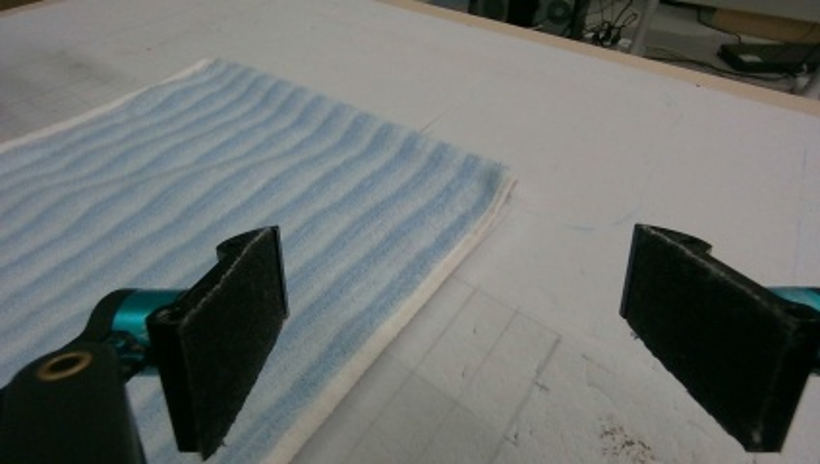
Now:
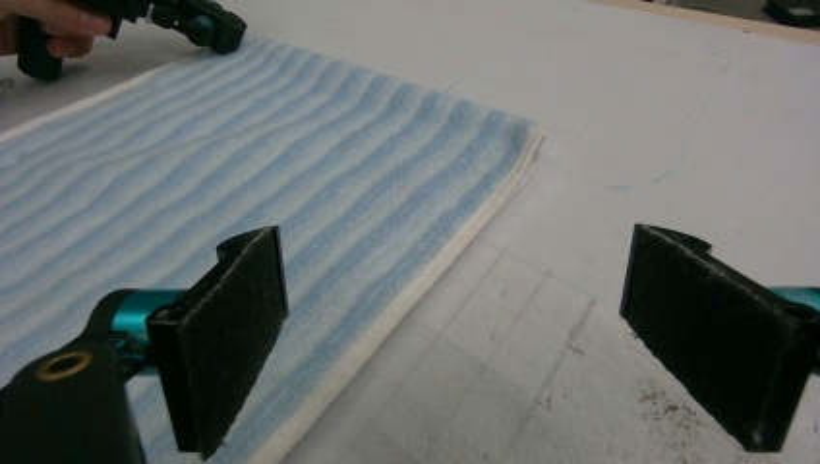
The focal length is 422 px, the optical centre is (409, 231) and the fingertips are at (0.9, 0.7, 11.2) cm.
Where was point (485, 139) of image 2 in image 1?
[462, 180]
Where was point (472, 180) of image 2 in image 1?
[449, 220]
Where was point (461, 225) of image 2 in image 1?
[437, 263]
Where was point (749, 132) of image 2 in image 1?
[701, 179]
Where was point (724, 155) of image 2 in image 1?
[679, 200]
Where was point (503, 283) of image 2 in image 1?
[475, 320]
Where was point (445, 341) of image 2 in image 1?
[419, 377]
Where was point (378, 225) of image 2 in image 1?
[357, 262]
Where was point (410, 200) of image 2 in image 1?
[389, 237]
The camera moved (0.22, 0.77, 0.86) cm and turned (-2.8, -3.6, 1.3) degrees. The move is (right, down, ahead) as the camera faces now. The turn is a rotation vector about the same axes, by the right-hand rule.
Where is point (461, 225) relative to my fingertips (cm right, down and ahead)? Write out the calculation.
Same point in image 1: (437, 263)
Lens distortion: small
With the camera's turn undone = (437, 263) rotated by (2.8, 3.6, -1.3) degrees = (464, 242)
Shift in y = 242 - 225 = 17 px
Pixels from centre = 242 - 231 = 11 px
Depth = (focal length * move down - pixels from centre * move ahead) / shift = (422 * 0.77 - 11 * 0.86) / 17 = (324.94 - 9.46) / 17 = 315.48 / 17 = 18.6 cm
Right of the camera = (x - centre x) * depth / focal length = (461 - 409) * 18.6 / 422 = 2.3 cm
Down from the camera = (y - centre y) * depth / focal length = (225 - 231) * 18.6 / 422 = -0.3 cm
From the fingertips = (right, down, depth) - fingertips = (2.3, -0.3, 18.6) - (0.9, 0.7, 11.2) = (1.4, -1.0, 7.4) cm
Would closing now pinch that exact spot? no
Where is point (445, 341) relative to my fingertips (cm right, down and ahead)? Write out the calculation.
Same point in image 1: (419, 377)
Lens distortion: small, but the parallax is too slight for a reliable depth
Estimated depth ~ 15.2 cm
Right of the camera = (x - centre x) * depth / focal length = (445 - 409) * 15.2 / 422 = 1.3 cm
Down from the camera = (y - centre y) * depth / focal length = (341 - 231) * 15.2 / 422 = 4.0 cm
From the fingertips = (right, down, depth) - fingertips = (1.3, 4.0, 15.2) - (0.9, 0.7, 11.2) = (0.4, 3.3, 4.0) cm
Would closing now pinch that exact spot? no
